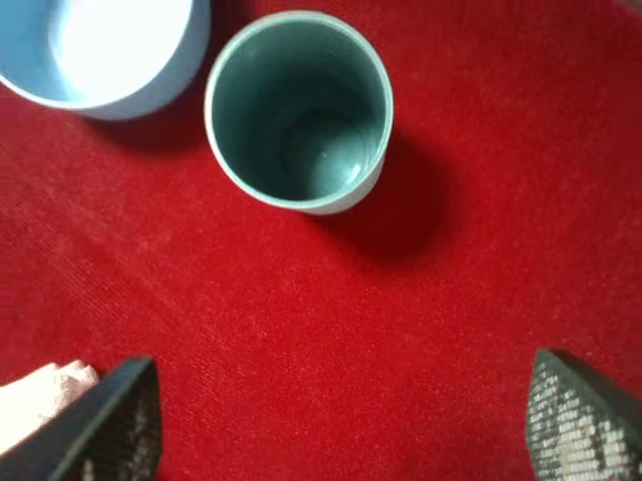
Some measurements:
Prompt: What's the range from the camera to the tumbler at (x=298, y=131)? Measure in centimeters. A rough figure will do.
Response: 32 centimeters

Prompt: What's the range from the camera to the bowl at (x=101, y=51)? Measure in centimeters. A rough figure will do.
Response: 33 centimeters

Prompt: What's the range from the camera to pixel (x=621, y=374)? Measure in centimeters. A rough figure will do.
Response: 32 centimeters

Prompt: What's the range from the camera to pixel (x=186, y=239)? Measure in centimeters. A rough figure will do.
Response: 33 centimeters

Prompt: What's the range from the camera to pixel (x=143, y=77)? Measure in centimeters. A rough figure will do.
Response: 33 centimeters

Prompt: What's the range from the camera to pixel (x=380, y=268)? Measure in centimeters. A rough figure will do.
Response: 32 centimeters

